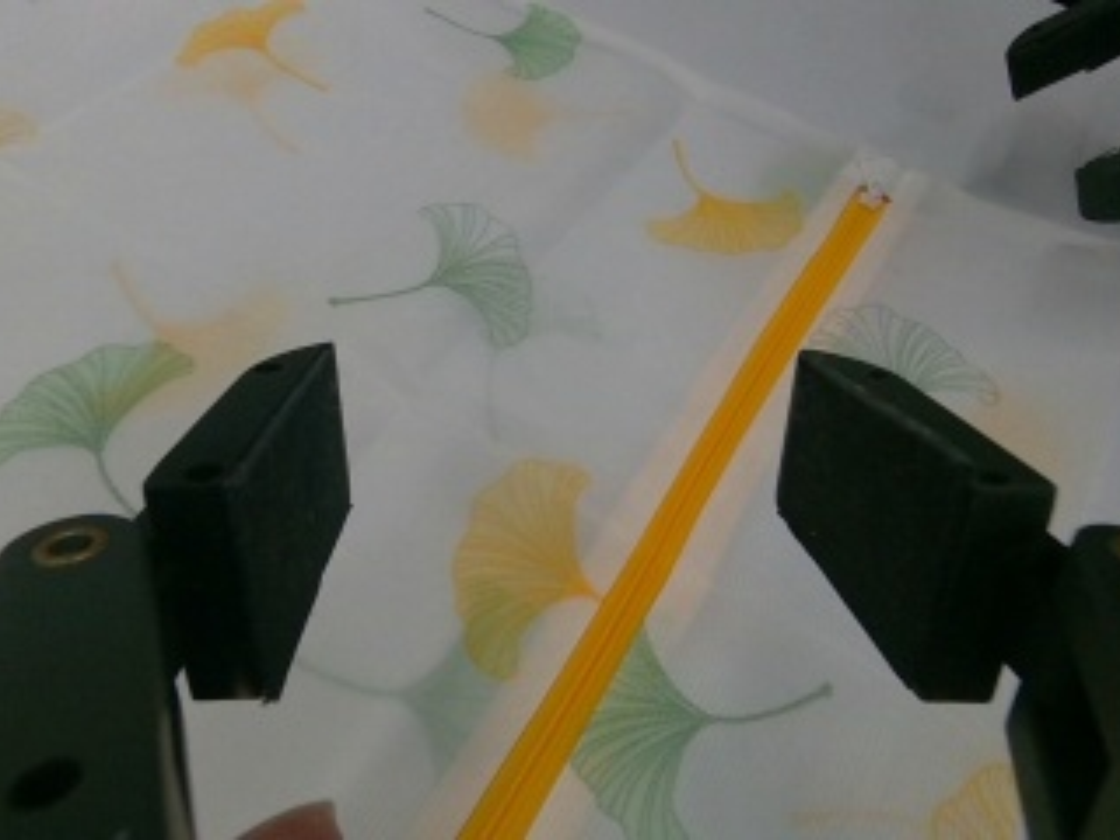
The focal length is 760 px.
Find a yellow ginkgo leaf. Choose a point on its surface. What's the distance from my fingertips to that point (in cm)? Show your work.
Where the fingertips would meet: pixel (548, 387), depth ≈ 10.8 cm
Yellow ginkgo leaf: pixel (516, 568), depth ≈ 18.1 cm
Ahead = object depth - fingertip depth = 18.1 - 10.8 = 7.3 cm
Right of the fingertips ≈ -0.4 cm
Down from the fingertips ≈ 4.0 cm
Straight-line distance = √(ahead² + right² + down²) = √(7.3² + (-0.4)² + 4.0²) = 8.3 cm
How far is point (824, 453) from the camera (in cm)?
10.0
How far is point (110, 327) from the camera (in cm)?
20.6
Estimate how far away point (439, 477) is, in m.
0.19
